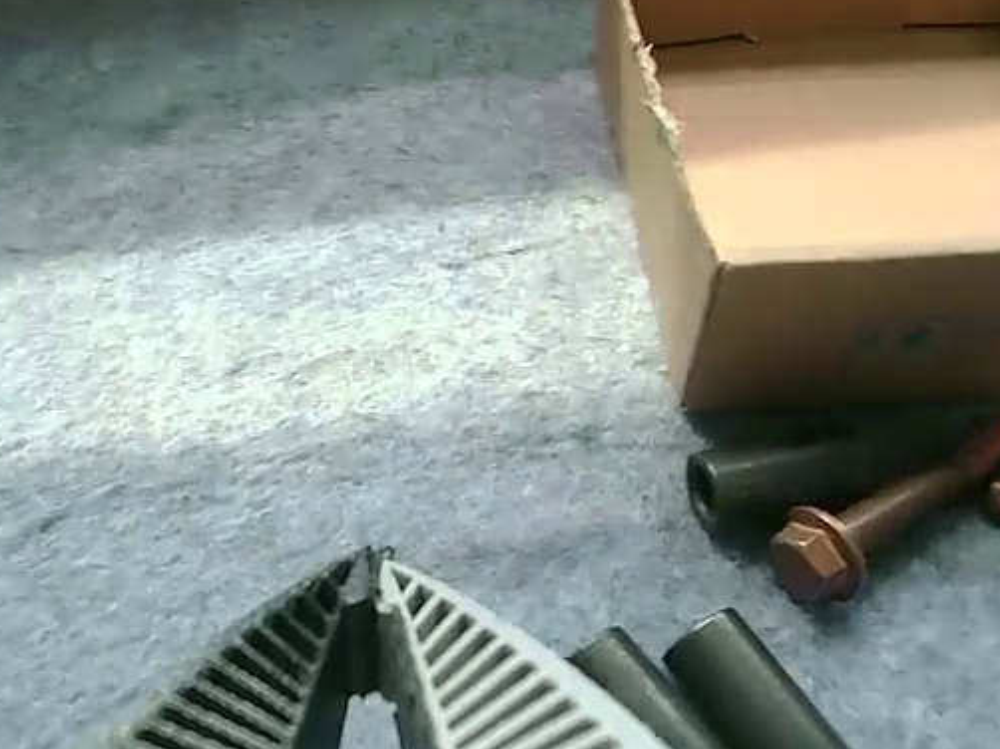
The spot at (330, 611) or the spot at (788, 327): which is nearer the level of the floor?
the spot at (788, 327)

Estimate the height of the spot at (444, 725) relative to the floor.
roughly 0.086 m

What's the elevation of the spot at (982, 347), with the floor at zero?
roughly 0.023 m

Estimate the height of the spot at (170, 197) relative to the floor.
roughly 0.000 m

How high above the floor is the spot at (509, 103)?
roughly 0.000 m

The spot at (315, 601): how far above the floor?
roughly 0.072 m

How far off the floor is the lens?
roughly 0.183 m

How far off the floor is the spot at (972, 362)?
roughly 0.018 m

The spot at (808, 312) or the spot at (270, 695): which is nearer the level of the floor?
the spot at (808, 312)

